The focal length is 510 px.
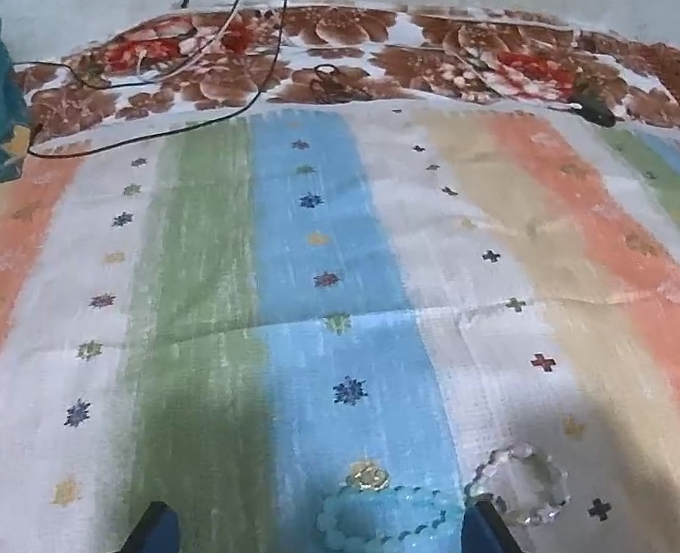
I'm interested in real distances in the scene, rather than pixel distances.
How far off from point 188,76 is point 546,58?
0.612 m

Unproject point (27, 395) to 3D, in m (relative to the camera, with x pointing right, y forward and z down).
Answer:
(-0.225, 0.306, 0.075)

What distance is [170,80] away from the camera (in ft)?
2.389

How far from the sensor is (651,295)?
0.405 meters

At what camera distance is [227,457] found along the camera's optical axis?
28.1cm

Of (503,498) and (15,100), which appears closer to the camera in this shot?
(503,498)

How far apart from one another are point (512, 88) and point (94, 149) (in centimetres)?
62.5

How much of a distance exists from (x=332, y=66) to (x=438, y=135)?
0.250 m

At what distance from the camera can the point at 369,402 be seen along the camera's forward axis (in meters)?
0.316

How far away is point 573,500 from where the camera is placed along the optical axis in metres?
0.262

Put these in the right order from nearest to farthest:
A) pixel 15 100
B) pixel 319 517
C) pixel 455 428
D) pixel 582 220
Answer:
1. pixel 319 517
2. pixel 455 428
3. pixel 582 220
4. pixel 15 100

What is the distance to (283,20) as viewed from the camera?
2.738 feet

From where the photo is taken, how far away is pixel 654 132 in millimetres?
730

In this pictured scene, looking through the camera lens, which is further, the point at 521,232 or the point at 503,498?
the point at 521,232

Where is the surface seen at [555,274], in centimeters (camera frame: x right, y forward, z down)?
(18.8, 41.6, -0.9)

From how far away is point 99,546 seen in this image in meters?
0.228

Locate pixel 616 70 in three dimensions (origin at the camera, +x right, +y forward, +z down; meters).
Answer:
(0.522, 0.815, -0.425)

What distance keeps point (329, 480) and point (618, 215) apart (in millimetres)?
438

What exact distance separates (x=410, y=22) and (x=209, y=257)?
25.47 inches

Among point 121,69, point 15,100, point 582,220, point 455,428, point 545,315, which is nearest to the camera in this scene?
point 455,428

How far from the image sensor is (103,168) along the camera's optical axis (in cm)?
55.3

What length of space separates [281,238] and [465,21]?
67.4 centimetres

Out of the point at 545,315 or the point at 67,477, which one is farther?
the point at 545,315
